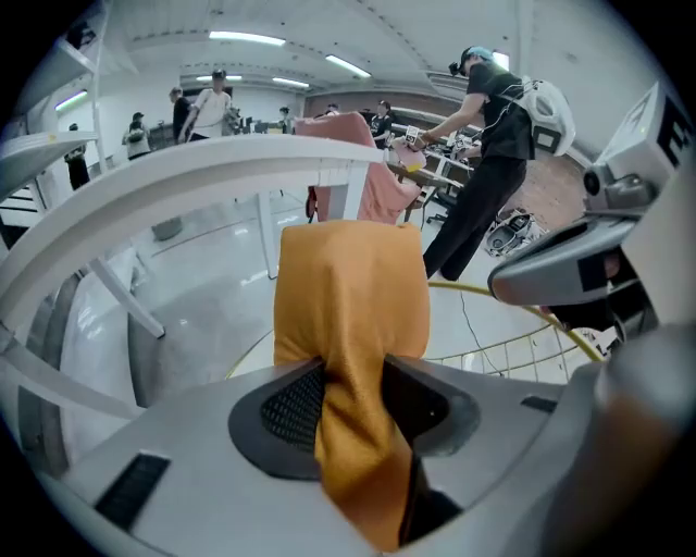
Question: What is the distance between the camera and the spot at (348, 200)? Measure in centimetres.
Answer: 32.8 centimetres.

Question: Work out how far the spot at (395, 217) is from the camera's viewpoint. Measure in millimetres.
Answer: 1021 millimetres.

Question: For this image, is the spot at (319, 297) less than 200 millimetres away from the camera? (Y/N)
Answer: Y.

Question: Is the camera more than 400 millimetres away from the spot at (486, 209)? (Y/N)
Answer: Y.

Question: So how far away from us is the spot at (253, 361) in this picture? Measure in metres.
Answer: 0.248 metres.

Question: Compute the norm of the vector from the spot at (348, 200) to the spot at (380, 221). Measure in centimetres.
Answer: 68.5 centimetres.

